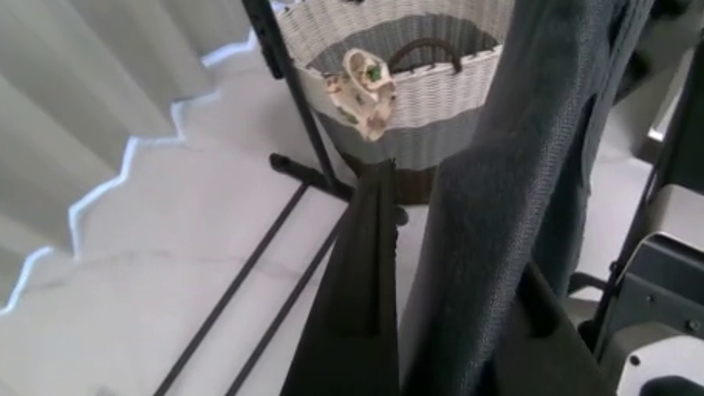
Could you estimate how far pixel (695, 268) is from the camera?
approximately 0.38 metres
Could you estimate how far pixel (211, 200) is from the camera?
approximately 1.33 metres
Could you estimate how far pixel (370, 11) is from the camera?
approximately 1.07 metres
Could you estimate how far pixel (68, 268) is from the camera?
approximately 1.29 metres
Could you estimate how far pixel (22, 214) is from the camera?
approximately 1.20 metres
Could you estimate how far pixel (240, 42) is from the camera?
approximately 1.57 metres
